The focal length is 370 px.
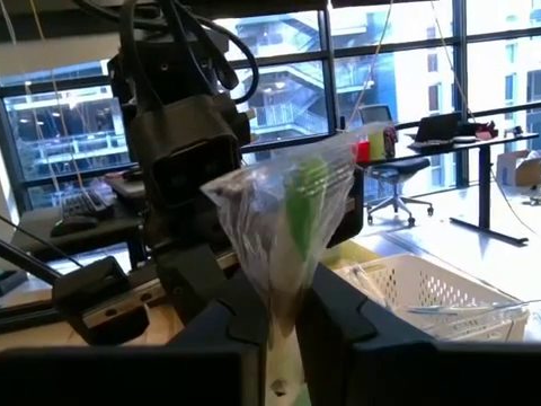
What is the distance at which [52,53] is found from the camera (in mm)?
2991

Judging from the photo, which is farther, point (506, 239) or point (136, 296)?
point (506, 239)

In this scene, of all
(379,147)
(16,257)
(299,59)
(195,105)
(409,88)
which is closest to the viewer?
(195,105)

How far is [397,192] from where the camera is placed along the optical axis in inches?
150.90

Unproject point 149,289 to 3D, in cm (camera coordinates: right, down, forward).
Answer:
(-6.7, 4.7, 19.7)

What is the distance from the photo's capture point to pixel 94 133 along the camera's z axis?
10.582 feet

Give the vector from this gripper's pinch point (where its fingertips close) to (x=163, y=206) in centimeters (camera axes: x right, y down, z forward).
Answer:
(-6.1, -1.6, 8.2)

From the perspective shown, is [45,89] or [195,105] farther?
[45,89]

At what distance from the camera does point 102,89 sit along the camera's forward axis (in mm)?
3171

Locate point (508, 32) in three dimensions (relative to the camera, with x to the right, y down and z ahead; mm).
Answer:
(2531, -1822, 4021)

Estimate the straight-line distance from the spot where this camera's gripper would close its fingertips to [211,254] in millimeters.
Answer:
83

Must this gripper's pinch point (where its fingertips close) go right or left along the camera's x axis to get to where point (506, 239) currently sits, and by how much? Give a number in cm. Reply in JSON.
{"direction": "right", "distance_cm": 179.1}

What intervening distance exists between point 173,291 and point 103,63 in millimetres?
3501

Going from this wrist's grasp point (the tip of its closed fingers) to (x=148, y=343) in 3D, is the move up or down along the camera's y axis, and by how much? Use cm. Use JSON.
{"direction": "down", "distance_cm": 19.2}

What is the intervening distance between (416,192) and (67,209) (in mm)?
3663

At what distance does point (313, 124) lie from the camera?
379.1 cm

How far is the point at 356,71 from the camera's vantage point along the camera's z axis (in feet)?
12.431

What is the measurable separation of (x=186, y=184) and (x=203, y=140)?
2.6 centimetres

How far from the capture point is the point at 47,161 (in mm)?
3176

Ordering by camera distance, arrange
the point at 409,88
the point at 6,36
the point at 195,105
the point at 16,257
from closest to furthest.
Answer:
the point at 195,105 → the point at 16,257 → the point at 6,36 → the point at 409,88

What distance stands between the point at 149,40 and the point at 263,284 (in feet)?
0.602

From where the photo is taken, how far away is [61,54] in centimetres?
300.9

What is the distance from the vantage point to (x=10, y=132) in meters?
3.066

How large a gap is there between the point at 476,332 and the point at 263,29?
369.5 centimetres

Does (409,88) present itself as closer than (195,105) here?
No

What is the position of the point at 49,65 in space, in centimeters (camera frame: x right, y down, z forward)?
(-190.5, -117.8, 300.3)

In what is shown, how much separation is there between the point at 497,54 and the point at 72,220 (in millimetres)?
4568
